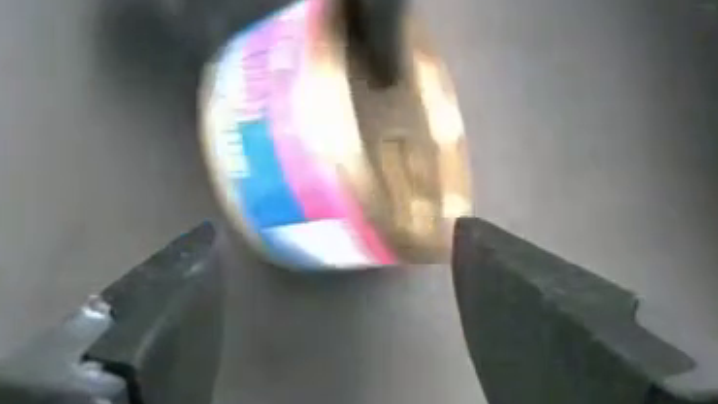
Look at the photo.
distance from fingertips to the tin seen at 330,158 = 5 cm
